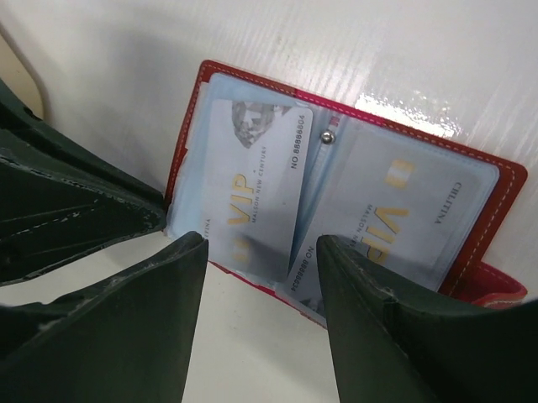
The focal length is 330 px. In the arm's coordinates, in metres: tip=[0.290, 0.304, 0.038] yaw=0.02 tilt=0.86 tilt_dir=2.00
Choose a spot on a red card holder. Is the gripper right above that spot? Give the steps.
Red card holder: at (473, 281)
Going straight down, the gripper lands at: (276, 236)
Offset right in the image ≈ 0.086 m
Offset up in the image ≈ -0.012 m
Image right, in the arm's axes = (cos(yaw), sin(yaw)) = (cos(0.02), sin(0.02)) = (1.000, 0.020)
Image up, in the arm's axes = (-sin(yaw), cos(yaw)) = (-0.020, 1.000)
Move = offset right × image right + offset up × image up = 0.086 × (1.000, 0.020) + (-0.012) × (-0.020, 1.000) = (0.086, -0.010) m
New position = tip + move = (0.290, 0.304) + (0.086, -0.010) = (0.376, 0.294) m
Distance to move = √(0.086² + (-0.010)²) = 0.087 m
Lined up (within 0.02 m)? 0.087 ≥ 0.02, so no
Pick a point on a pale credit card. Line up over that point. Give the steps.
Pale credit card: at (256, 140)
Going straight down, the gripper lands at: (276, 236)
Offset right in the image ≈ -0.011 m
Offset up in the image ≈ 0.047 m
Image right, in the arm's axes = (cos(yaw), sin(yaw)) = (cos(0.02), sin(0.02)) = (1.000, 0.020)
Image up, in the arm's axes = (-sin(yaw), cos(yaw)) = (-0.020, 1.000)
Move = offset right × image right + offset up × image up = -0.011 × (1.000, 0.020) + 0.047 × (-0.020, 1.000) = (-0.012, 0.047) m
New position = tip + move = (0.290, 0.304) + (-0.012, 0.047) = (0.278, 0.351) m
Distance to move = √((-0.012)² + 0.047²) = 0.049 m
Lined up to begin with (within 0.02 m)? 0.049 ≥ 0.02, so no
